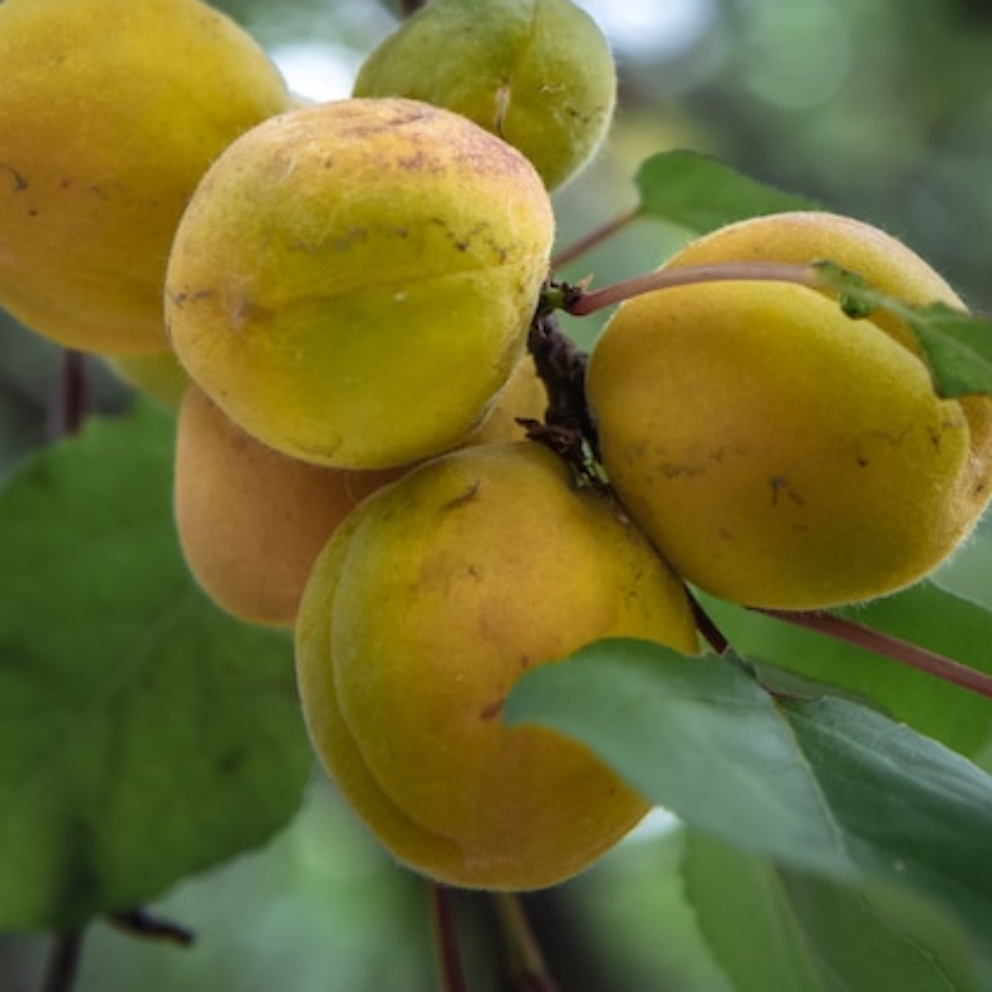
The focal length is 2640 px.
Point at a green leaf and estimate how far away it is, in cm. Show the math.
Position in the image: (84, 696)
Opposite edges: (84, 430), (84, 919)
Apparent size = 919 - 430 = 489 px
Real size ~ 6.5 cm
Depth = focal length * real size / apparent size = 2640 * 6.5 / 489 = 35.1 cm
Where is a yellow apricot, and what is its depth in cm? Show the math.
Position in the image: (461, 656)
Opposite edges: (456, 884), (494, 447)
Apparent size = sqrt((494 - 456)**2 + (884 - 447)**2) = 439 px
Real size ~ 4.2 cm
Depth = focal length * real size / apparent size = 2640 * 4.2 / 439 = 25.3 cm
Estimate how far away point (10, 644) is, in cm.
34.8
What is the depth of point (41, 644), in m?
0.349
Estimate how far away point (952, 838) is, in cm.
24.4
